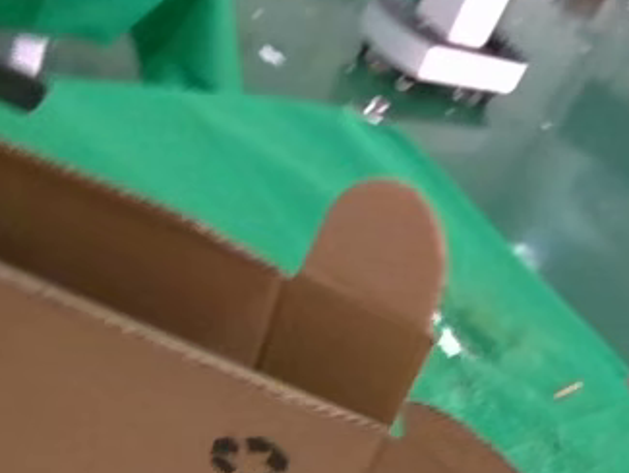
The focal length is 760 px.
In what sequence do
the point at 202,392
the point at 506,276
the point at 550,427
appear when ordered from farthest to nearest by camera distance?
1. the point at 506,276
2. the point at 550,427
3. the point at 202,392

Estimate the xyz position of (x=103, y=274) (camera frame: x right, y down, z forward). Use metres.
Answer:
(-0.062, 0.011, 0.240)

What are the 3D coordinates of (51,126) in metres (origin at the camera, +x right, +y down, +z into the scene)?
(-0.236, -0.101, 0.729)

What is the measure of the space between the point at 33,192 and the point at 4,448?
0.080 m

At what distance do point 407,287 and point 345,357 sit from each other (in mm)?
33

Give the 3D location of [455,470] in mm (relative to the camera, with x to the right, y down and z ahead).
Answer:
(38, 63, 205)

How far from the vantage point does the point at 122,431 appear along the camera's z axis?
0.781 ft

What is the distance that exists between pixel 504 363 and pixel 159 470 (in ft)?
1.680

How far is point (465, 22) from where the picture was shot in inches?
111.86

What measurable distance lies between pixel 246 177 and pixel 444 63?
2.304 metres

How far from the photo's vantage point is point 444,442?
0.673 feet

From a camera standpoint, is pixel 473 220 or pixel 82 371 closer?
pixel 82 371

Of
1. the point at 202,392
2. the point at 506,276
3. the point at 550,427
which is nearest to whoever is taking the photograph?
the point at 202,392

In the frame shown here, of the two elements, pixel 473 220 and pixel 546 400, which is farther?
pixel 473 220

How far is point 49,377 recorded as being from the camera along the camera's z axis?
23.3cm

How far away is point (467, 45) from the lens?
2.931m

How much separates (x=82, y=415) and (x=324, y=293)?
0.079 meters

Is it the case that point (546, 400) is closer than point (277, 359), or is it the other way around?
point (277, 359)

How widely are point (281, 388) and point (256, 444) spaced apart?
22 mm

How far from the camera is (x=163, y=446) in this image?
0.781ft

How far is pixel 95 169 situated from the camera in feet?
2.320

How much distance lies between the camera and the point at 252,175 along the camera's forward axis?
2.624 feet

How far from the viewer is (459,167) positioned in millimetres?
2839
